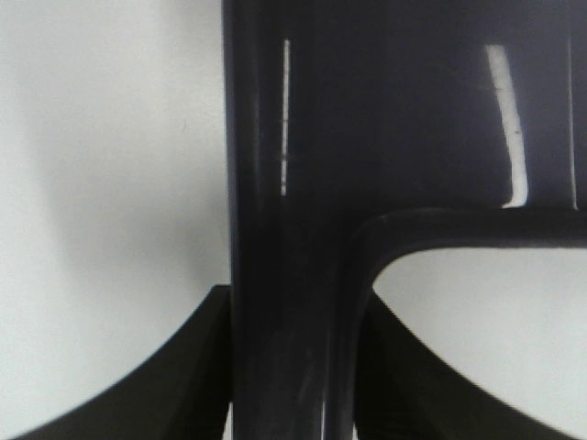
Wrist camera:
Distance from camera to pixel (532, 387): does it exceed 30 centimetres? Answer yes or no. No
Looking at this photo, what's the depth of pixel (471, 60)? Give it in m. 0.125 metres.
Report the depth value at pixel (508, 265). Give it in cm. Roughly 14.5 centimetres from the viewpoint.
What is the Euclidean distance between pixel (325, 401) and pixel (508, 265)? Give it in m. 0.072 metres
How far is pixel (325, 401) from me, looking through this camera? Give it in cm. 14.0 centimetres, roughly.
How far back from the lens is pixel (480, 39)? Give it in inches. Roughly 4.9 inches.
